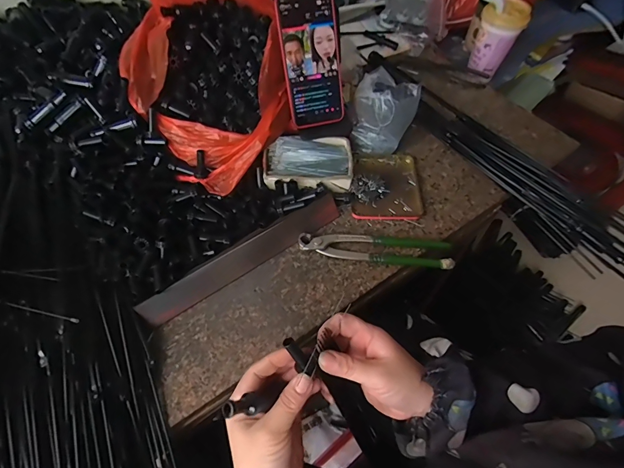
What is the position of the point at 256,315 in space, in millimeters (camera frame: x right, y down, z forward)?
(-68, 100, 427)

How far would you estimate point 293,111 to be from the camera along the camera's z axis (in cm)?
50.9

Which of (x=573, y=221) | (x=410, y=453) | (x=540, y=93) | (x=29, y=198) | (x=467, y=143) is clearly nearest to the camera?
(x=410, y=453)

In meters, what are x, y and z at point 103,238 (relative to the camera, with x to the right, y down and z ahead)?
(-0.251, 0.006, 0.420)

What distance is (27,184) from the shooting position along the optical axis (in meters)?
0.418

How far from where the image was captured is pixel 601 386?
0.298 metres

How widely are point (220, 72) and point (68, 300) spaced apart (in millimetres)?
356

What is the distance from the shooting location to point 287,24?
0.470m

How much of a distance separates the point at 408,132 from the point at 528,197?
20.9cm

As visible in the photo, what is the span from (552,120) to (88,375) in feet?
5.859

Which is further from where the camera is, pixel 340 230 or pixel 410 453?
pixel 340 230

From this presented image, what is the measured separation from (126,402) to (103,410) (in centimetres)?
2.2

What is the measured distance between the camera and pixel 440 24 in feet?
2.468

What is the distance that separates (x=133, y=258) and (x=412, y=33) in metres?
0.684

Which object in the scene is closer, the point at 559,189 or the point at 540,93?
the point at 559,189

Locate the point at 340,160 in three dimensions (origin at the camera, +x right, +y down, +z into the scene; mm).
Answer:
(43, -110, 544)

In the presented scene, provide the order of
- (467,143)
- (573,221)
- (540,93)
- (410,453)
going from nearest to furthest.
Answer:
(410,453), (573,221), (467,143), (540,93)

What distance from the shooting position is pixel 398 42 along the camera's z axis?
2.442 feet

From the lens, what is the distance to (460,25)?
32.19 inches

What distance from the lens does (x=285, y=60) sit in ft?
1.579

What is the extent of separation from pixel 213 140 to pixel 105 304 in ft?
0.783

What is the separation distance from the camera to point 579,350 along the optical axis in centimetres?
33.7

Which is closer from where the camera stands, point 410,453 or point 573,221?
point 410,453
